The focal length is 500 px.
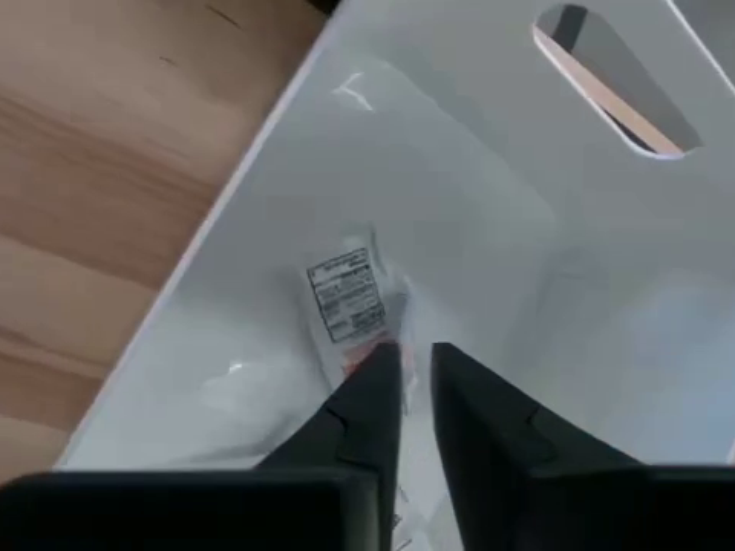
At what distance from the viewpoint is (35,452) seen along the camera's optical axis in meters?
0.133

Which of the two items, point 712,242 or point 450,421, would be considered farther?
point 712,242

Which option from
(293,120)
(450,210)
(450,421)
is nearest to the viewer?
(450,421)

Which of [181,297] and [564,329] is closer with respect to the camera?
[181,297]

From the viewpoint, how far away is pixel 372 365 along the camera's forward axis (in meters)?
0.092

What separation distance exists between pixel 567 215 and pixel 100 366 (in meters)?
0.166

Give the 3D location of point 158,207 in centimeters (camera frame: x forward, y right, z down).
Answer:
(13.9, -5.9, -1.9)

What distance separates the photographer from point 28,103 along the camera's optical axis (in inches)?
4.88

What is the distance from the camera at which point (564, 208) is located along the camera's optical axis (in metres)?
0.186

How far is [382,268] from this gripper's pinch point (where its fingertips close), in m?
0.060

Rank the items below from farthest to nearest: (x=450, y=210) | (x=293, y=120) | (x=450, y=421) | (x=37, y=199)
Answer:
1. (x=450, y=210)
2. (x=293, y=120)
3. (x=37, y=199)
4. (x=450, y=421)

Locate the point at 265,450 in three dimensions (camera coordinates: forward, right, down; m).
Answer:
(0.155, -0.032, 0.055)

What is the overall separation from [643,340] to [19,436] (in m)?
0.185

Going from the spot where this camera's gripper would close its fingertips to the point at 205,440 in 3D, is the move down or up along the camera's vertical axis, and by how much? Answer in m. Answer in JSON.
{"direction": "down", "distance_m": 0.031}

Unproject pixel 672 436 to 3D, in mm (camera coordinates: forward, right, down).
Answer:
(139, 87, 46)

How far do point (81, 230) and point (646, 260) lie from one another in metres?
0.176

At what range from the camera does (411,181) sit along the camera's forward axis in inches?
6.57

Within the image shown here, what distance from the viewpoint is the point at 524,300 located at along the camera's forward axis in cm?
19.2

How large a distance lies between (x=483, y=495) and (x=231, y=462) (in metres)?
0.102

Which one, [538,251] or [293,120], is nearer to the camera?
[293,120]

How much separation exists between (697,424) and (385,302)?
0.317ft

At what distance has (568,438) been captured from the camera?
0.208 feet

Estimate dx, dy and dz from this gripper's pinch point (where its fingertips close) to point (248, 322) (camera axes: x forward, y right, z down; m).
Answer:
(0.041, -0.048, -0.004)

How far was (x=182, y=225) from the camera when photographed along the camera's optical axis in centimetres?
14.3

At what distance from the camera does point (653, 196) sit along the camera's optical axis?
156mm

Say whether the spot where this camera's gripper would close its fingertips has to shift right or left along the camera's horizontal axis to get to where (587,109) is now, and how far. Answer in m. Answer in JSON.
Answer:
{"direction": "right", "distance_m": 0.050}

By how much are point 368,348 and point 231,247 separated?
0.179ft
